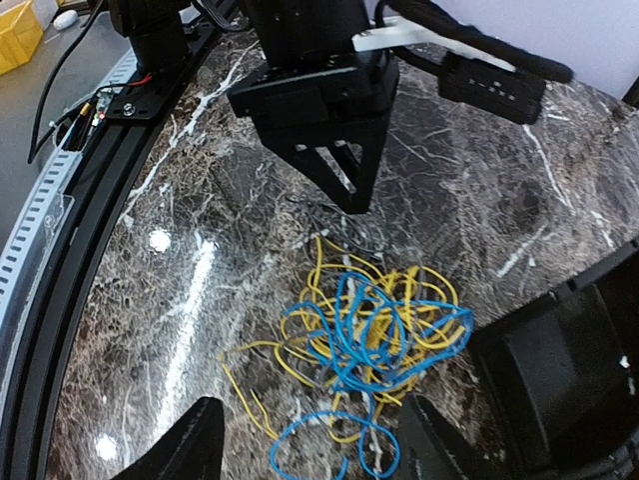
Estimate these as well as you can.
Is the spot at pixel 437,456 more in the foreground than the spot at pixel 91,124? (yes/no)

Yes

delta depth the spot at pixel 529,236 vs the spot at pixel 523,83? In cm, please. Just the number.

14.3

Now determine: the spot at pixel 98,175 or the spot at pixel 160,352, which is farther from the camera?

spot at pixel 98,175

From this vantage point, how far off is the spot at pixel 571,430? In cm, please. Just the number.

17.9

